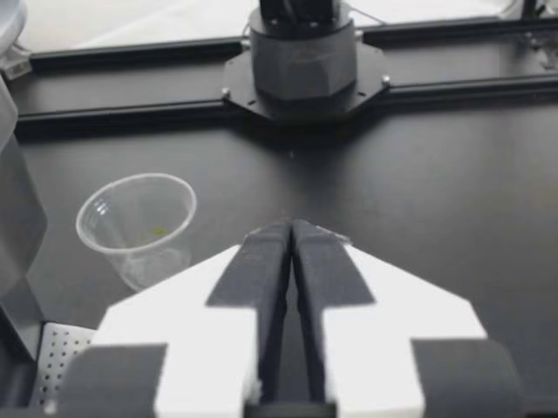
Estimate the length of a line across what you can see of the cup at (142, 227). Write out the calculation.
Actual size ≈ 8.5 cm
Opposite edges: (96, 251), (196, 201)
Size in pixels = √((196 − 96)² + (251 − 201)²) = 112 px
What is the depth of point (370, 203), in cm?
52.8
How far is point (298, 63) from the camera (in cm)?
59.9
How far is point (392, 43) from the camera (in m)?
0.758
